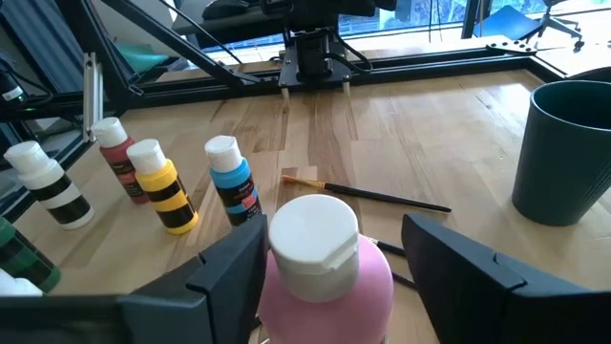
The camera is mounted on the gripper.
To move the view from the yellow bottle located at x=158, y=177 over to the white cap located at x=315, y=224, should the frame pan left or right?
(A) right
(B) left

A

Moving leftward in the image from the yellow bottle located at x=158, y=177, is the gripper heading away from or toward the white cap located at x=315, y=224?
(A) away from
(B) toward

A

If the lens is focused on the pink bottle located at x=326, y=305, should I tell the photographer to turn the focus farther or nearer to sharpen the yellow bottle located at x=158, y=177?
(A) farther
(B) nearer

A

Sorting by position in the frame with the highest in the image listed first, which of the pink bottle located at x=326, y=305 or the white cap located at x=315, y=224 comes first?
(A) the pink bottle
(B) the white cap

B

